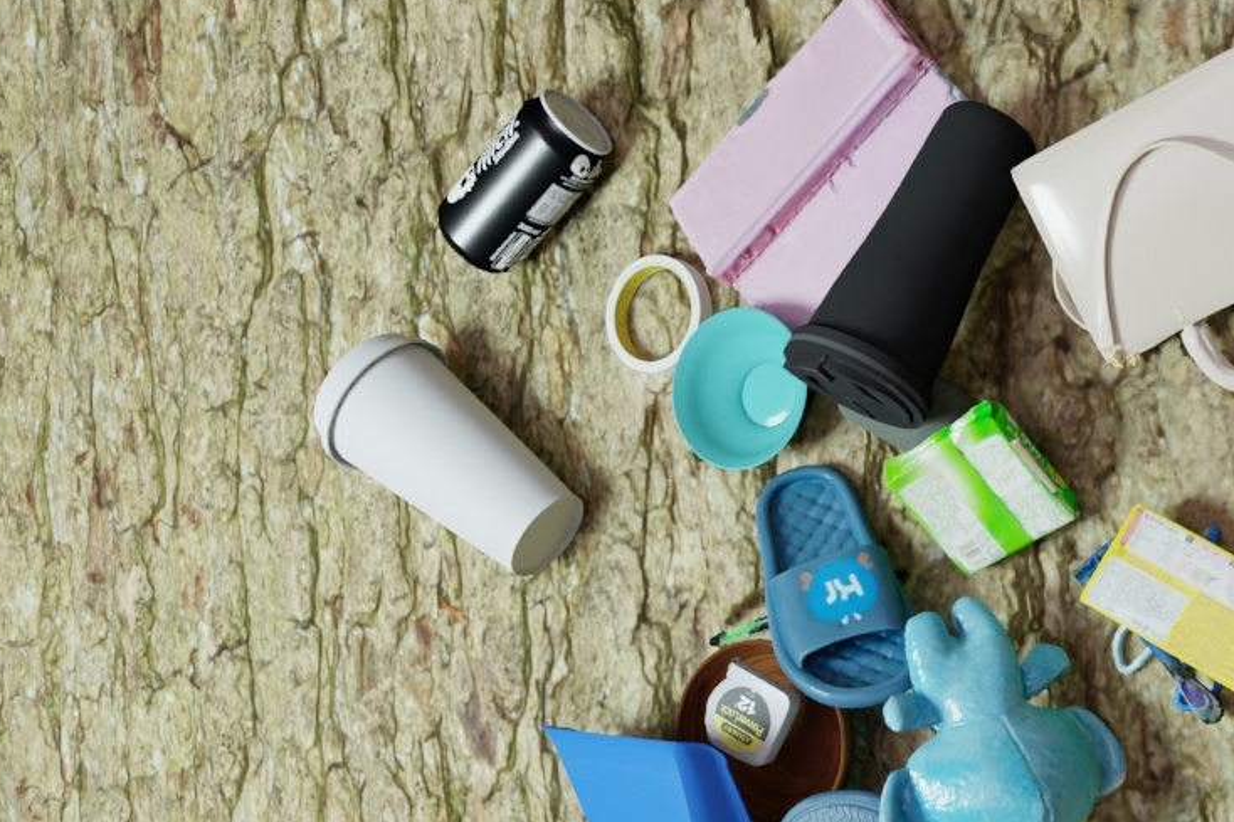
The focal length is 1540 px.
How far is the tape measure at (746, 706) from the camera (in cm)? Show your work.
Edge pixels: (709, 693), (786, 739)
Real span parallel to the image plane ≈ 6.4 cm
Span in pixels = √((786 − 709)² + (739 − 693)²) = 90 px
Distance = focal length × real span ÷ span in pixels = 1540 × 6.4 ÷ 90 = 109.5 cm
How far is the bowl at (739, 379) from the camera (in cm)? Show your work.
Edge pixels: (737, 307), (737, 470)
Real span parallel to the image plane ≈ 12.5 cm
Span in pixels = 470 − 307 = 163 px
Distance = focal length × real span ÷ span in pixels = 1540 × 12.5 ÷ 163 = 118.1 cm
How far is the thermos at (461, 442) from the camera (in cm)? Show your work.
Edge pixels: (342, 356), (550, 564)
Real span parallel to the image plane ≈ 24.7 cm
Span in pixels = √((550 − 342)² + (564 − 356)²) = 294 px
Distance = focal length × real span ÷ span in pixels = 1540 × 24.7 ÷ 294 = 129.4 cm
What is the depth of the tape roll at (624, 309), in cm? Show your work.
Edge pixels: (658, 253), (658, 375)
Real span parallel to the image plane ≈ 9.8 cm
Span in pixels = 375 − 253 = 122 px
Distance = focal length × real span ÷ span in pixels = 1540 × 9.8 ÷ 122 = 123.7 cm
